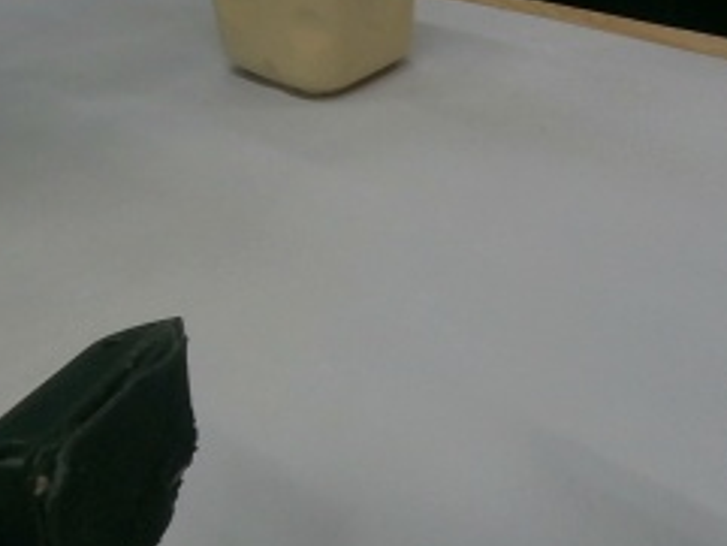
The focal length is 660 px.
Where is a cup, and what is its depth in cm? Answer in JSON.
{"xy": [312, 16], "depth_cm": 29.3}
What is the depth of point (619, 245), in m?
0.23
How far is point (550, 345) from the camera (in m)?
0.20
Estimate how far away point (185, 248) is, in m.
0.23
